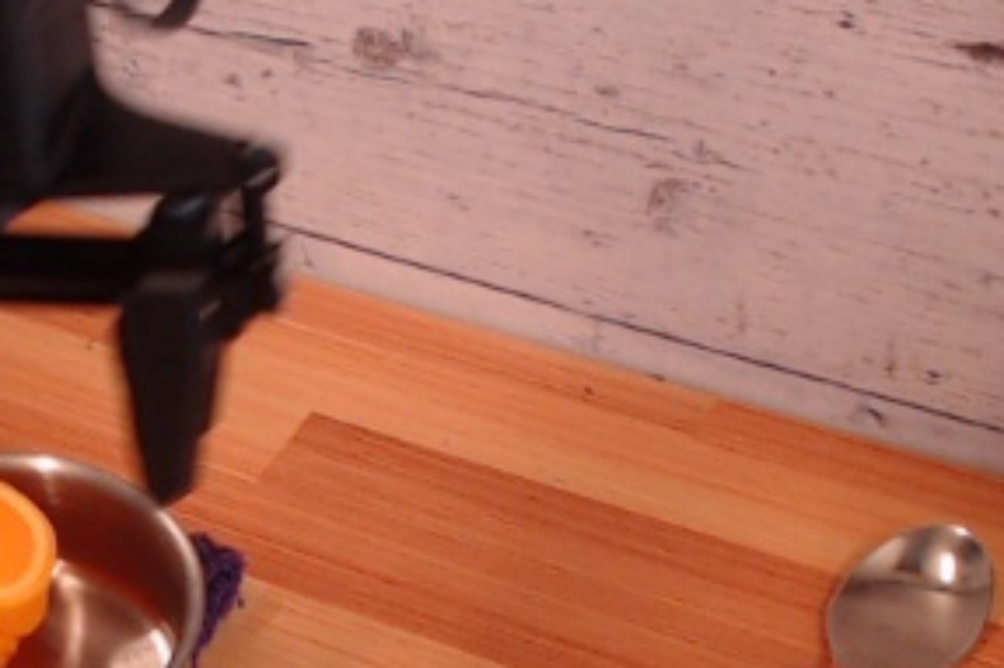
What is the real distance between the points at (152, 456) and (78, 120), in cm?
5.9
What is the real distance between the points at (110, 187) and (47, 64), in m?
0.02
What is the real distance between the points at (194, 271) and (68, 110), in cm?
3.7
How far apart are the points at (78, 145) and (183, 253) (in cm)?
2.5
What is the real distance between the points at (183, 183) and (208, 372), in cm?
3.4
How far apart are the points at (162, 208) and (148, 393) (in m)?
0.03
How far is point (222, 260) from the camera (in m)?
0.36
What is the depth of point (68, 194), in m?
0.35
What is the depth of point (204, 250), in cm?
35.5
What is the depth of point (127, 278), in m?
0.36
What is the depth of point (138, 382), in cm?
36.6
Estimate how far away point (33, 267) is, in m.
0.36
